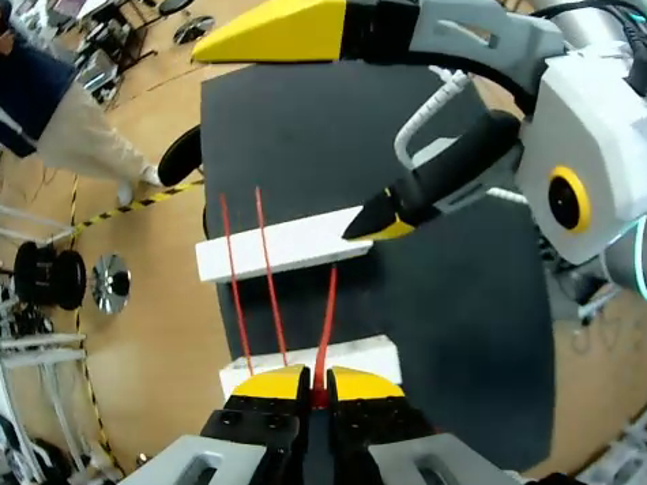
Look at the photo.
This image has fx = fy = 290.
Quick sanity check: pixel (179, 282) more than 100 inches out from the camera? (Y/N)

N

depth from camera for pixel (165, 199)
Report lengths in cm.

142.8 centimetres.

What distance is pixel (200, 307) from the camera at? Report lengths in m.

The camera is 1.318 metres from pixel (200, 307).

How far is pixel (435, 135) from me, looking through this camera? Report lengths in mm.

Close to 572 millimetres.

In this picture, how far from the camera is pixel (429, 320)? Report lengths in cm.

Maybe 51.0 centimetres.

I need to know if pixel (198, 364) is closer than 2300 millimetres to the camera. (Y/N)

Y

